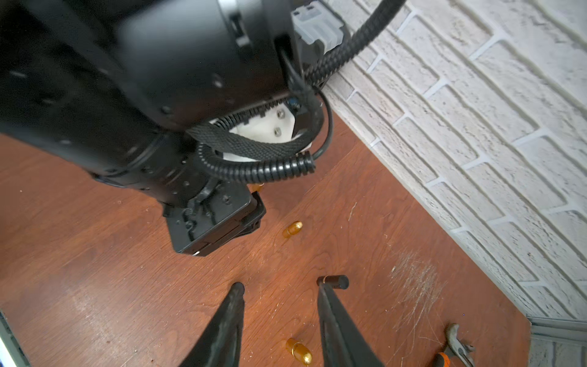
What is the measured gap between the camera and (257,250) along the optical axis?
0.39 meters

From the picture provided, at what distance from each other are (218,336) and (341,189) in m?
0.46

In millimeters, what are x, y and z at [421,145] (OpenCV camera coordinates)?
(342, -80, 510)

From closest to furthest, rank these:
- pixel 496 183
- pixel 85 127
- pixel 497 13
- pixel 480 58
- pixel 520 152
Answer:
pixel 85 127
pixel 497 13
pixel 480 58
pixel 520 152
pixel 496 183

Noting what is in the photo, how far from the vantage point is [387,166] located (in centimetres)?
59.0

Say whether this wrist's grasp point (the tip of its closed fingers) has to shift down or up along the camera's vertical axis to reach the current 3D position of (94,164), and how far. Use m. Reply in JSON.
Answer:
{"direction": "up", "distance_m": 0.057}

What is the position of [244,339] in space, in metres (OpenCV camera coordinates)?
(-0.062, 0.237, 0.328)

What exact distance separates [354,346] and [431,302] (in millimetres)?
533

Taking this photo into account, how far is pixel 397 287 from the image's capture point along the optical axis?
0.44 meters

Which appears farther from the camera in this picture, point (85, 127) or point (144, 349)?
point (144, 349)

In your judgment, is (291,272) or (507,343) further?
(507,343)

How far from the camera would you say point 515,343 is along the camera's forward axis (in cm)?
47.3

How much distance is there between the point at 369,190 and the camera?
517mm

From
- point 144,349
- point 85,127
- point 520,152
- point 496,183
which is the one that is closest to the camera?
point 85,127

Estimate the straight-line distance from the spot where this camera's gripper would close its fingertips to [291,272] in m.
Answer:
0.31

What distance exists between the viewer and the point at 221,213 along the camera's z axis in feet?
0.47

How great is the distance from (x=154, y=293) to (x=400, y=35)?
0.64m

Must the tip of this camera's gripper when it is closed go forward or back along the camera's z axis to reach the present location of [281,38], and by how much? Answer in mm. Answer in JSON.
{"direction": "back", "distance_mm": 37}

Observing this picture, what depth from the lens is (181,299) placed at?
1.061ft

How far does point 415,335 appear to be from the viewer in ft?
1.35

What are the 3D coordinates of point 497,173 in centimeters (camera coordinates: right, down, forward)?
(45.1, -1.3, 43.2)

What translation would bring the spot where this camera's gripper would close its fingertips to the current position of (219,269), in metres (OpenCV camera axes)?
(-0.110, 0.093, 0.259)

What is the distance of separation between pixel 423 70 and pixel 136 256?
0.63 meters

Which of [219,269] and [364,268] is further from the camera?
[364,268]

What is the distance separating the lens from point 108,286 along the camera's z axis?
304mm

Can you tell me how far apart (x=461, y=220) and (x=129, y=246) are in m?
0.74

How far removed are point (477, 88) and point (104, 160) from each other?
55.8 centimetres
